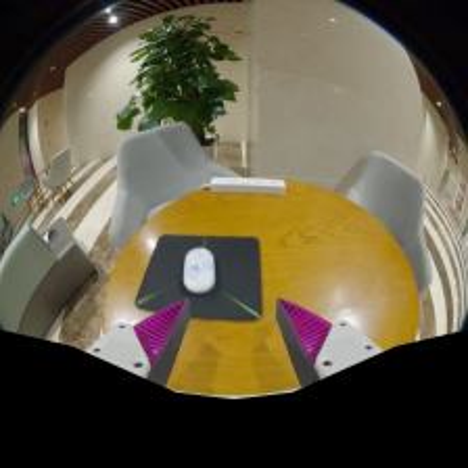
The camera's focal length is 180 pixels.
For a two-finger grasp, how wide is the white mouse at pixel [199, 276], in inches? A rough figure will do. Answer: 2
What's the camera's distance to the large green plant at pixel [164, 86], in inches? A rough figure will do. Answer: 37
